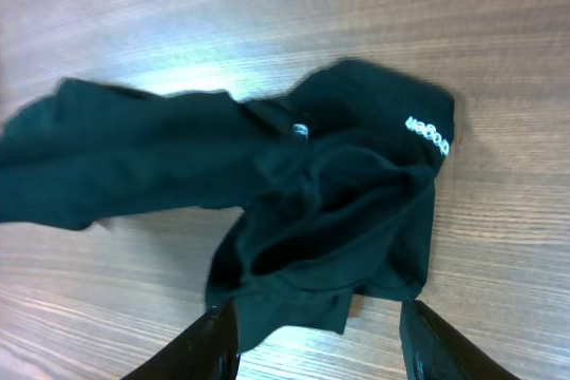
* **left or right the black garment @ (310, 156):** Left
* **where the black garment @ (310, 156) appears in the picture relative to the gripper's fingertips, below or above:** Above
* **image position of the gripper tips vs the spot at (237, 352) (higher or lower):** Higher
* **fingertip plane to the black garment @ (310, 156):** 19 cm
